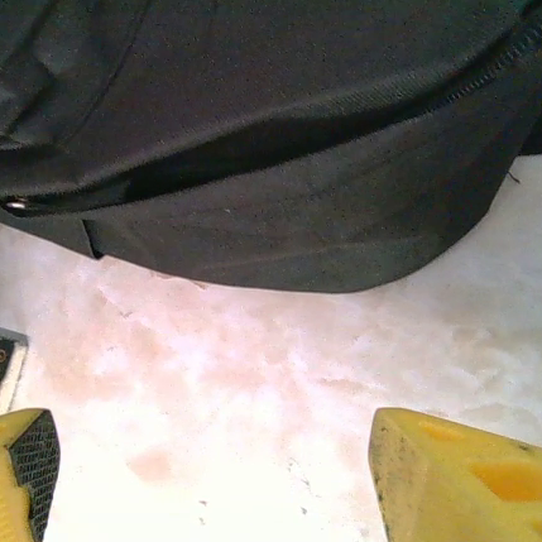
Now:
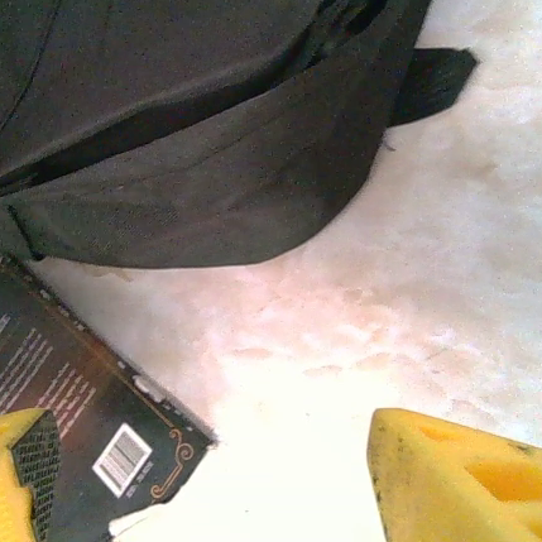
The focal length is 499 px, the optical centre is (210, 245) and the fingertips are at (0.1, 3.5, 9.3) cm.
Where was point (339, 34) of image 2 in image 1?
out of view
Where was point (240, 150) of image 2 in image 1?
[378, 178]
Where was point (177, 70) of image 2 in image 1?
[320, 75]
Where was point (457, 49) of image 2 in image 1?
out of view
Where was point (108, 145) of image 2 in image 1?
[217, 159]
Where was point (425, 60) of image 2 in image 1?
out of view
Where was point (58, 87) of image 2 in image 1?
[156, 81]
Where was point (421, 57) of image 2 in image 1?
out of view
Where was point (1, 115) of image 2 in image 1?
[85, 105]
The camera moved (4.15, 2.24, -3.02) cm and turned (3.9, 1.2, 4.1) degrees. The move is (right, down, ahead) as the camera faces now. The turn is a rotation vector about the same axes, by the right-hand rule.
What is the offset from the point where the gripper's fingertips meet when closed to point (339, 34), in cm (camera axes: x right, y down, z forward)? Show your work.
Match in image 1: out of view, so can't triangulate
Depth by eye ≈ 19.4 cm
Right of the camera = (x - centre x) × depth / focal length = (339 - 210) × 19.4 / 499 = 5.0 cm
Down from the camera = (y - centre y) × depth / focal length = (34 - 245) × 19.4 / 499 = -8.2 cm
From the fingertips = (right, down, depth) - fingertips = (5.0, -8.2, 19.4) - (0.1, 3.5, 9.3) = (4.9, -11.7, 10.1) cm
Between the fingers? no
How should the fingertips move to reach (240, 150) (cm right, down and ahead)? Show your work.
Match in image 1: (378, 178)
Lens distortion: small
With the camera's turn undone = (378, 178) rotated by (-3.9, -1.2, -4.1) degrees = (361, 201)
Disparity in x = 361 - 240 = 121 px
Pixels from centre = 361 - 210 = 151 px
Depth = (focal length × move right - pixels from centre × move ahead) / disparity = (499 × 4.15 - 151 × (-3.02)) / 121 = (2070.85 - (-456.02)) / 121 = 2526.87 / 121 = 20.9 cm
Right of the camera = (x - centre x) × depth / focal length = (240 - 210) × 20.9 / 499 = 1.3 cm
Down from the camera = (y - centre y) × depth / focal length = (150 - 245) × 20.9 / 499 = -4.0 cm
From the fingertips = (right, down, depth) - fingertips = (1.3, -4.0, 20.9) - (0.1, 3.5, 9.3) = (1.2, -7.5, 11.6) cm
Between the fingers? no
